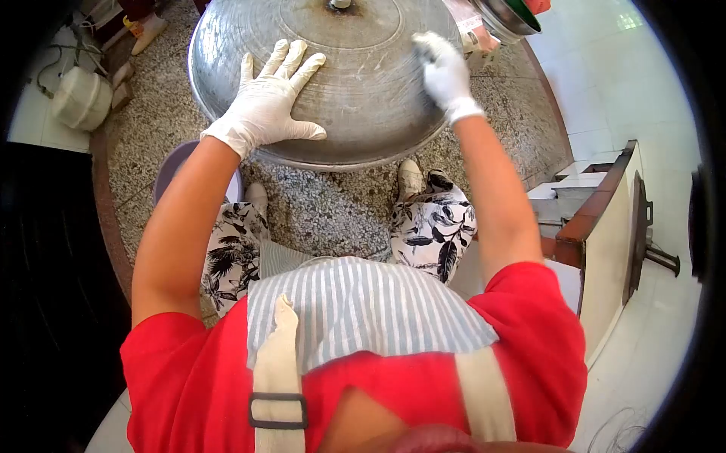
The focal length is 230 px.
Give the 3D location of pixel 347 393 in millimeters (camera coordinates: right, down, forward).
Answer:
(-4, 116, 129)

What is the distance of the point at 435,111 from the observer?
0.32 metres

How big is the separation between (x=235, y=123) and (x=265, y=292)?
0.575 ft

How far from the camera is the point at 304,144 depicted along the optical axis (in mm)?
315

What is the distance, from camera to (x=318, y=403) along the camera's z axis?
0.12 meters

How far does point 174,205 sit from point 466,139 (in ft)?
1.14

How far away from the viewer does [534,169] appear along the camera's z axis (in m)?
1.07

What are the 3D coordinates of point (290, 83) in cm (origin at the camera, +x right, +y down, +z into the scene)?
(-7.9, -17.6, 24.3)

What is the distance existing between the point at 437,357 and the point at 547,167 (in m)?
1.65

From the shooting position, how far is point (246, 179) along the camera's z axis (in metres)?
0.77

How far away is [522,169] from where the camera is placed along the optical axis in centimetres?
105.4

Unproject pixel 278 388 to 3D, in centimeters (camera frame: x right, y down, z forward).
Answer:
(-4.9, 10.7, 11.9)

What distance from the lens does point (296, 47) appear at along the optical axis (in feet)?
0.79

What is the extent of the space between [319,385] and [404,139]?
0.33m

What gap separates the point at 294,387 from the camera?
0.400 feet

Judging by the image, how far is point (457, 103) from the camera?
253mm
